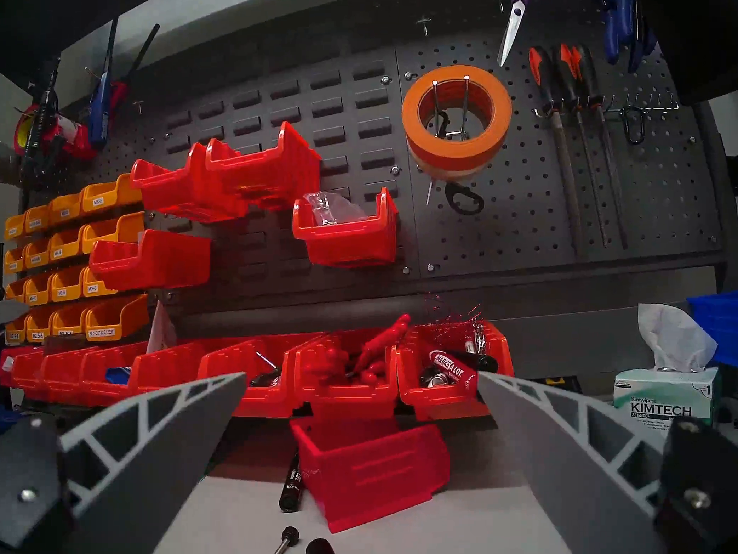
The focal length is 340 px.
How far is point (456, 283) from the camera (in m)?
0.492
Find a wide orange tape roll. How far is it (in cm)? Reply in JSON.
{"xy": [445, 159], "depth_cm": 36.1}
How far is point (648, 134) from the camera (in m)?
0.432
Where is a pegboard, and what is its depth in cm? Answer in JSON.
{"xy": [322, 69], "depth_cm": 54.4}
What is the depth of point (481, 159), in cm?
36.2
